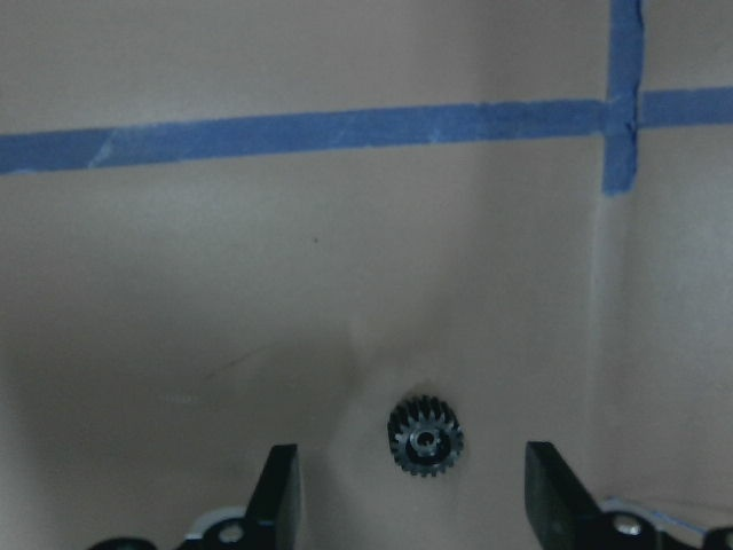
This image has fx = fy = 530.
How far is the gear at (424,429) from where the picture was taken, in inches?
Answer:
6.2 inches from the camera.
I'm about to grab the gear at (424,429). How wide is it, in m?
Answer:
I'd put it at 0.022 meters.
